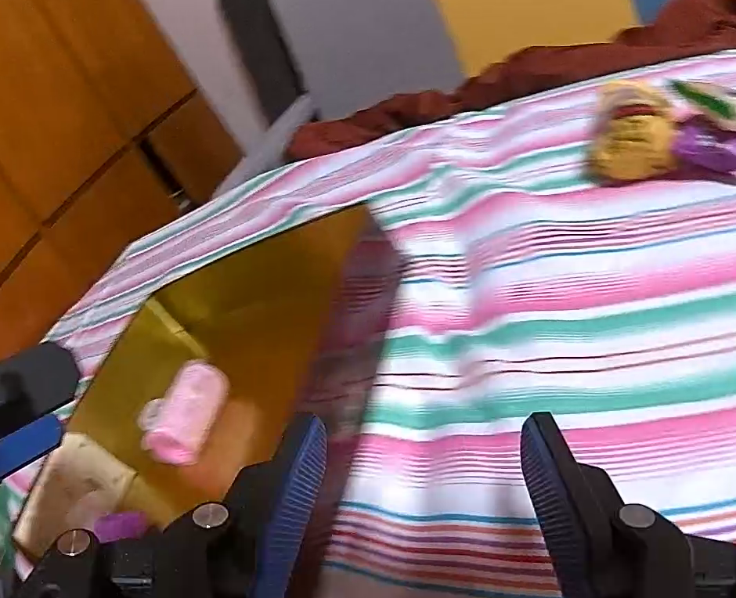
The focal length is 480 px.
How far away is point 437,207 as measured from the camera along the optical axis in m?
0.357

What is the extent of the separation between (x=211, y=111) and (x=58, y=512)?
147.7 cm

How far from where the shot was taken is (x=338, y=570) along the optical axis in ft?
0.618

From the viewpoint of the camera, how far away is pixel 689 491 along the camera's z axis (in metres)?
0.133

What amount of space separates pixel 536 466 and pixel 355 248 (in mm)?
182

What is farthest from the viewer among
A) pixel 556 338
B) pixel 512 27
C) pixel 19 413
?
pixel 512 27

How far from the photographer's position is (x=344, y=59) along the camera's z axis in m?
0.998

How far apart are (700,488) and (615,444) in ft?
0.130

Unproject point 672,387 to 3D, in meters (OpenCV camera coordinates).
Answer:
(0.123, 0.037, 0.166)

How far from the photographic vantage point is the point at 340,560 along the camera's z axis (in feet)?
0.628

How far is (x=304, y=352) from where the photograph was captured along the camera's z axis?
0.325 meters

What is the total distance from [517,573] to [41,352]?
17.2 cm

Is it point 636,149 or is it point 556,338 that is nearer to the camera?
point 556,338

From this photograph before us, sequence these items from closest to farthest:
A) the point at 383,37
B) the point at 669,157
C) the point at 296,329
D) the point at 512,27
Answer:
the point at 669,157 < the point at 296,329 < the point at 512,27 < the point at 383,37

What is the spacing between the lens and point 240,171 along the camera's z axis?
887mm

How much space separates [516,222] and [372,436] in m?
0.156

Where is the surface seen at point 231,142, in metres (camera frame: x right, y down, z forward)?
(-0.476, -0.530, 1.540)

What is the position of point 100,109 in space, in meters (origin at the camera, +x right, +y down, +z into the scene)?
(-0.743, -0.507, 1.095)

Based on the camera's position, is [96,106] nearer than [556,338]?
No

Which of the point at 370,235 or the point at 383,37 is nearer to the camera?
the point at 370,235

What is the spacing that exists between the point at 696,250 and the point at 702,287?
2.9 cm

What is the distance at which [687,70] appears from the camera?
0.335m

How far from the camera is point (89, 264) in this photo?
103.5 centimetres
